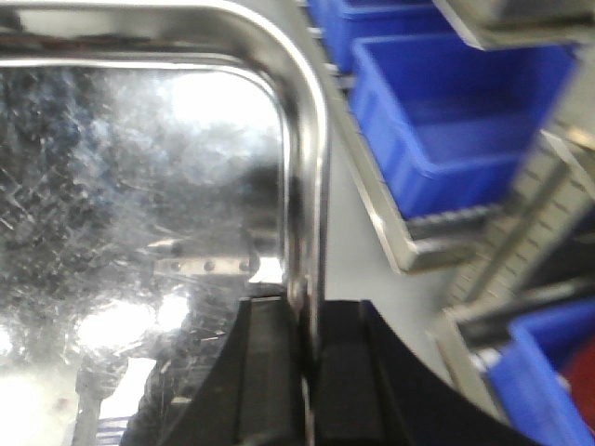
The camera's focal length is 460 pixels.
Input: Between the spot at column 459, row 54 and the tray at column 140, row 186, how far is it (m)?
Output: 1.057m
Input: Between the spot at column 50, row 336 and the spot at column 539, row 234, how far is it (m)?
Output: 0.765m
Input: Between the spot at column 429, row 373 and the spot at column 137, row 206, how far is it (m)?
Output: 0.096m
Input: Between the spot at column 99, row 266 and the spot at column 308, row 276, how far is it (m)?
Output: 0.067m
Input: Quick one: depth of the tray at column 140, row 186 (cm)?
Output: 13.7cm
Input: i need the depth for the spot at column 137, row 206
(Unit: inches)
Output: 5.5in
